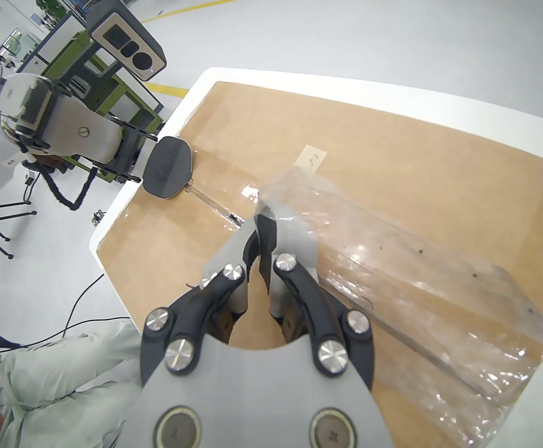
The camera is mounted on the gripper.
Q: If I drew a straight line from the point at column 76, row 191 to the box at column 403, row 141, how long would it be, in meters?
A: 2.520 m
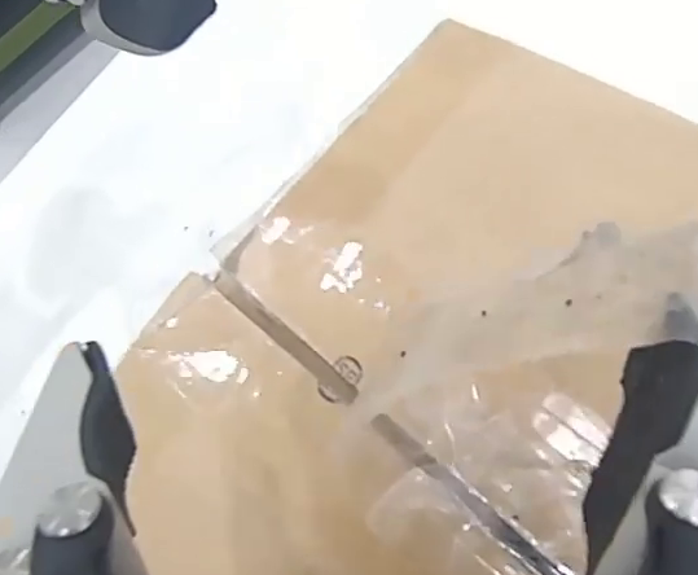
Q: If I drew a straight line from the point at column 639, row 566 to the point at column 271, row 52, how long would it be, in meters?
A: 0.472 m
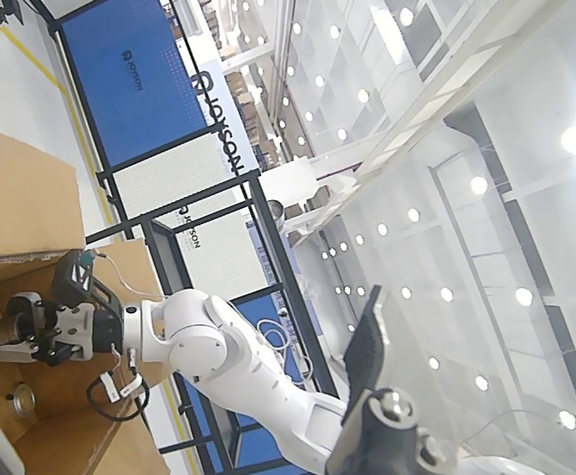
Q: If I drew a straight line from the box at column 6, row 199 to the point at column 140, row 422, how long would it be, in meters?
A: 0.367 m
